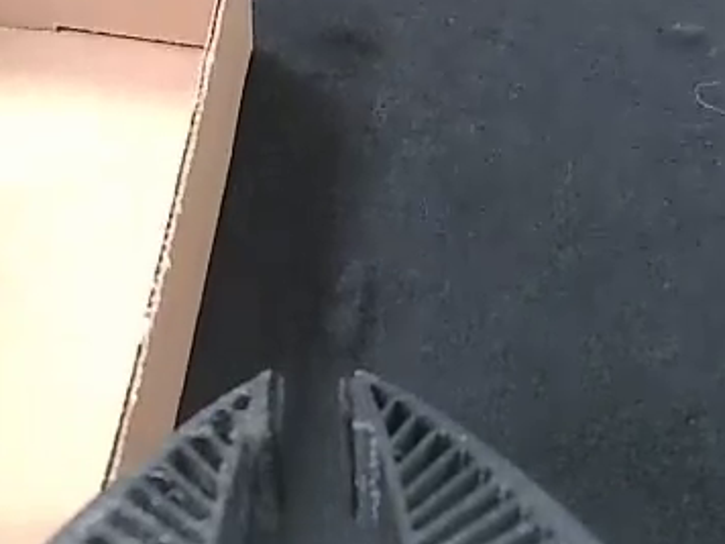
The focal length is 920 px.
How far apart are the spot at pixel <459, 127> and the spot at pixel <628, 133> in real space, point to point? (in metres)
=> ~0.043 metres
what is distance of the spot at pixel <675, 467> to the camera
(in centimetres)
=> Somewhere near 19.7 centimetres.
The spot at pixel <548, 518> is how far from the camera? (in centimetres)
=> The spot at pixel <548, 518> sits about 10.0 centimetres away.
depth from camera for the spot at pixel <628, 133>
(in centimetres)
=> That's 23.6 centimetres.
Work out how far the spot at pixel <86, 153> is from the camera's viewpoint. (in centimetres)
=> 22.4 centimetres from the camera.
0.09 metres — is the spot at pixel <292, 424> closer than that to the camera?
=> No.
